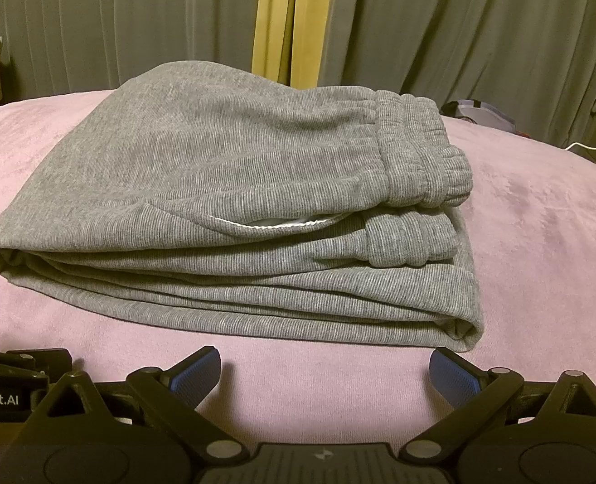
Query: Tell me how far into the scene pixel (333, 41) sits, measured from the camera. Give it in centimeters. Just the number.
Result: 93.8
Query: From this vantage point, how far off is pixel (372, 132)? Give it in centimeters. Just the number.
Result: 22.4
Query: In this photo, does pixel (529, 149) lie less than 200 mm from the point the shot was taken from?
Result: no
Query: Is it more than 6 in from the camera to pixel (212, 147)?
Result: yes
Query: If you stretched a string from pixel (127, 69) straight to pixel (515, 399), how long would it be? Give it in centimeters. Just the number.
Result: 141.9
